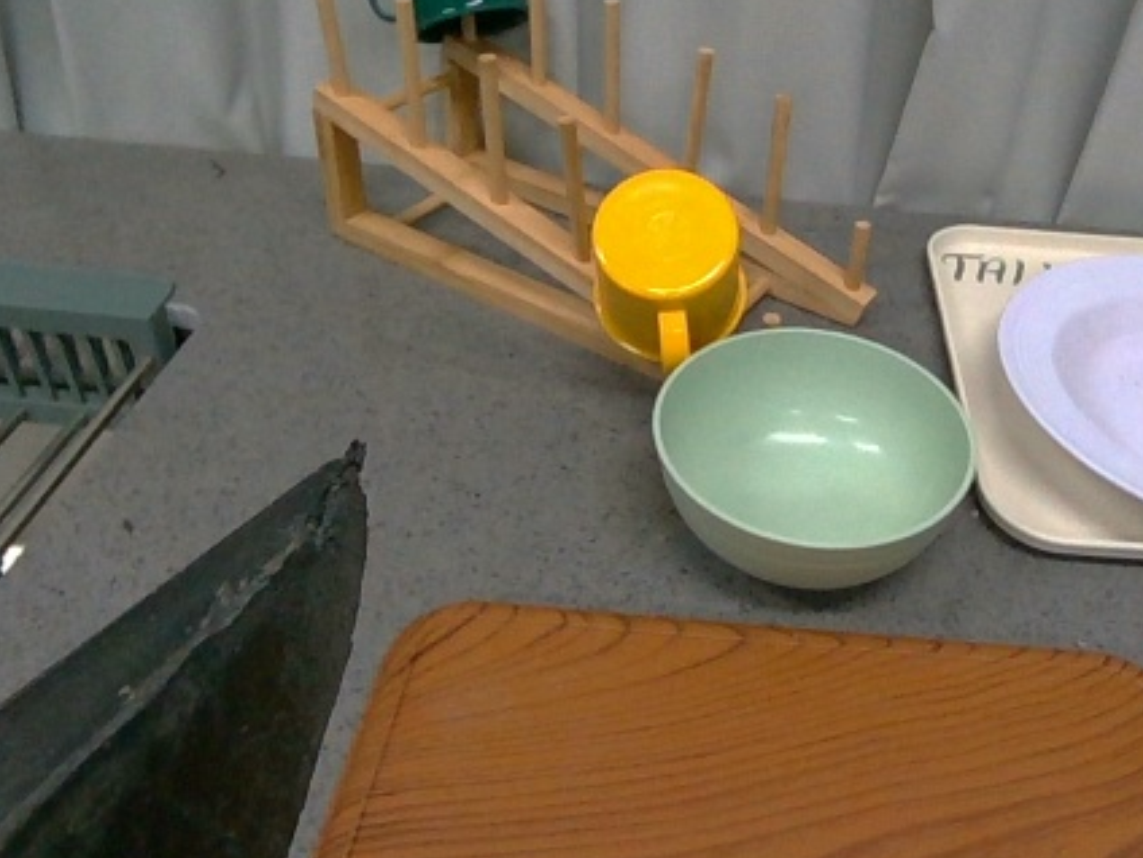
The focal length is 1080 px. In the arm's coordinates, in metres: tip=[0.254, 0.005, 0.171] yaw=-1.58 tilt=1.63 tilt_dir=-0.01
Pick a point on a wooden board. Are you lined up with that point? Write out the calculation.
Wooden board: pixel (564, 773)
Going straight down, the gripper lands: below the image
Error right in the image ~ -0.052 m
Error up in the image ~ 0.178 m
Image right, in the arm's axes = (cos(yaw), sin(yaw)) = (cos(-1.58), sin(-1.58)) = (-0.009, -1.000)
Image up, in the arm's axes = (-sin(yaw), cos(yaw)) = (1.000, -0.009)
Move = error right * image right + error up * image up = -0.052 * (-0.009, -1.000) + 0.178 * (1.000, -0.009) = (0.178, 0.050) m
New position = tip + move = (0.254, 0.005) + (0.178, 0.050) = (0.432, 0.055) m
Length of the move = sqrt(0.178**2 + 0.050**2) = 0.185 m
Lined up (within 0.02 m)? 0.185 >= 0.02, so no
